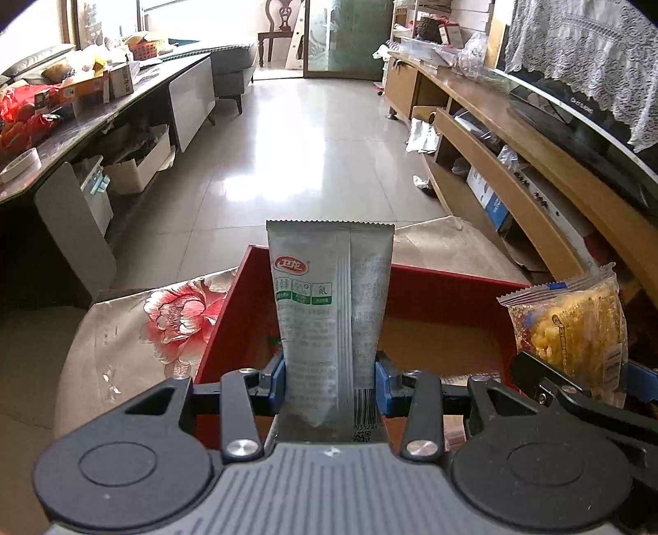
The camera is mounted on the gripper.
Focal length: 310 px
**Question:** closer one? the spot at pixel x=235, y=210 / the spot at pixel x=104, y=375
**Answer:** spot at pixel x=104, y=375

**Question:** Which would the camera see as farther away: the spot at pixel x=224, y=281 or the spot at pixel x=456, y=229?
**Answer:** spot at pixel x=456, y=229

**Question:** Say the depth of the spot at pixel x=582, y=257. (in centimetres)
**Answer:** 33.4

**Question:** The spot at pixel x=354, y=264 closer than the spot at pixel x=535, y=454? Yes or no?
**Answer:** No.

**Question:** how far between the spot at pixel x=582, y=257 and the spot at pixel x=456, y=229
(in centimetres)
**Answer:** 20.7

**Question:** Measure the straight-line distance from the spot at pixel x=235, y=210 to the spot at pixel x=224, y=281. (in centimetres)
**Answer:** 59.1

